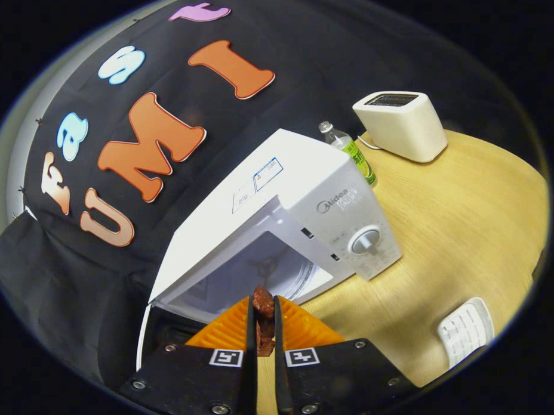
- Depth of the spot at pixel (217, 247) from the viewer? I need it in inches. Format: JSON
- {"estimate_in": 8.1}
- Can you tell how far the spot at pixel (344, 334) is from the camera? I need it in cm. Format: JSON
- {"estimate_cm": 23.7}
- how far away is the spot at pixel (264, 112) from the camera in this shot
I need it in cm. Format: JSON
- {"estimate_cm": 50.8}
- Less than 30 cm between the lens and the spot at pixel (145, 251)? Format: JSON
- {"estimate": false}
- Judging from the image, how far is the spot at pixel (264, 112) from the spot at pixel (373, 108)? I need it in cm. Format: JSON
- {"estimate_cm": 31.6}
